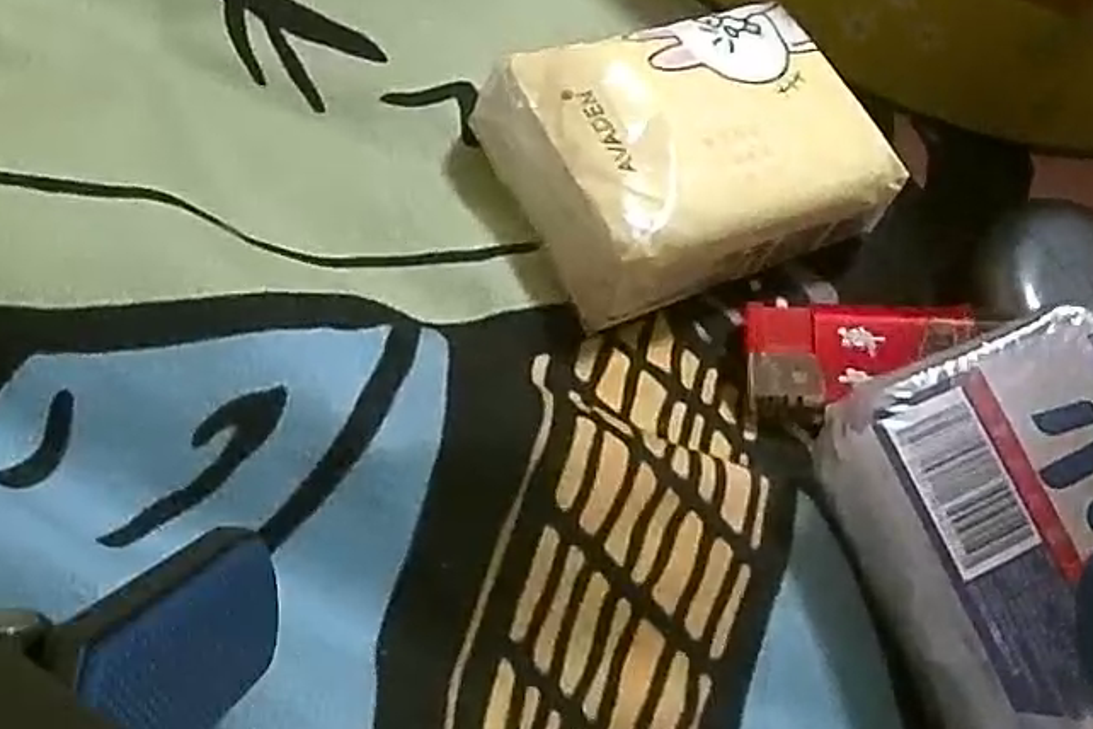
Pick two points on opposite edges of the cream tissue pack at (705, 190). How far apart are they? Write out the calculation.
Real size ~ 5.4 cm
Edge pixels: (642, 29), (740, 280)
Apparent size = sqrt((740 - 642)**2 + (280 - 29)**2) = 269 px
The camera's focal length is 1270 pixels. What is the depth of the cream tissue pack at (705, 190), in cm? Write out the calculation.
Depth = focal length * real size / apparent size = 1270 * 5.4 / 269 = 25.5 cm
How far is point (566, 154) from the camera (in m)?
0.23
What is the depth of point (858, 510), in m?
0.21
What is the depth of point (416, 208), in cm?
24.2
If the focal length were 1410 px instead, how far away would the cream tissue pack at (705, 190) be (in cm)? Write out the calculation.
Depth = focal length * real size / apparent size = 1410 * 5.4 / 269 = 28.3 cm
